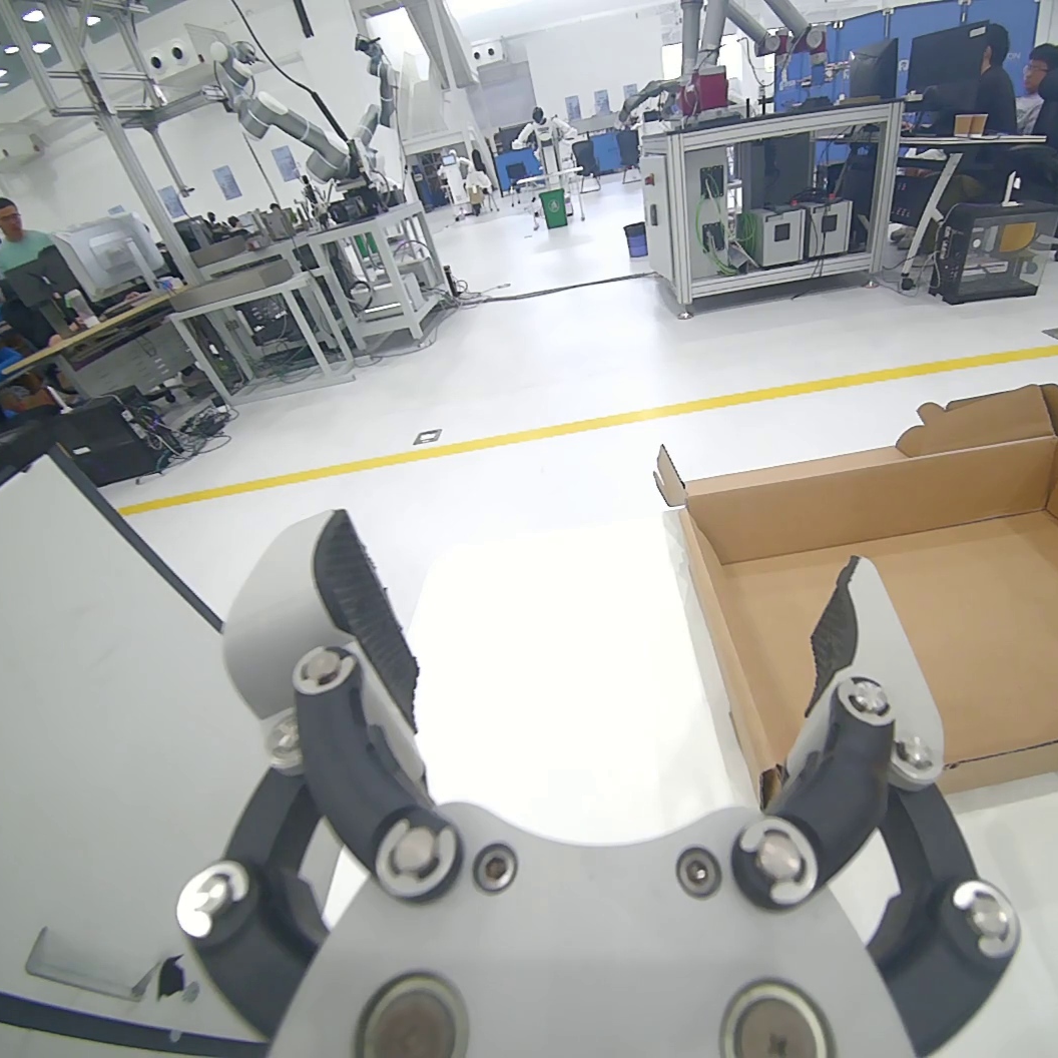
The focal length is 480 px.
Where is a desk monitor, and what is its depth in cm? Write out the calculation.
Location: (873, 67)
Opposite edges: (872, 43), (872, 96)
Size in the image = 96 − 43 = 53 px
Actual size ≈ 26.9 cm
Distance = focal length × actual size / size in the image = 480 × 26.9 / 53 = 243.6 cm
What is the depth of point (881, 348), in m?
2.20
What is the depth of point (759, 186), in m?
2.77
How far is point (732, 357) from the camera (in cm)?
238.0
